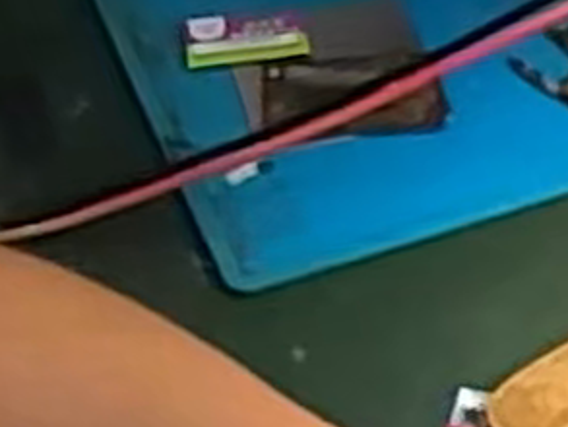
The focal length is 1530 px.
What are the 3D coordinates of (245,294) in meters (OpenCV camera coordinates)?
(-0.012, 0.024, 0.470)

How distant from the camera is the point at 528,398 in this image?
16.87 inches

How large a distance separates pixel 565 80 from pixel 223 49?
118 mm

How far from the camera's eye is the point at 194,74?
0.535m

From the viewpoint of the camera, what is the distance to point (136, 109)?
0.529 meters

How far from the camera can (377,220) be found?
48.4cm

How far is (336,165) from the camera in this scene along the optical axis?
0.504 metres

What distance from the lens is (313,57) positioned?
531mm

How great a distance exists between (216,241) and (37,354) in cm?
11.3

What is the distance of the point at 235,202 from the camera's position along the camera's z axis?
0.495 meters

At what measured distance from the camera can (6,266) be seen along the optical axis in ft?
1.313

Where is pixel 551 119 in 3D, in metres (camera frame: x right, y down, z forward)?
(0.089, -0.032, 0.507)

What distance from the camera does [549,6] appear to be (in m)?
0.436

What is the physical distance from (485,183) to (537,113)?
3.6cm

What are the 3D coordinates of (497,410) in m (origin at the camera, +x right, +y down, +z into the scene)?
(0.060, 0.056, 0.429)
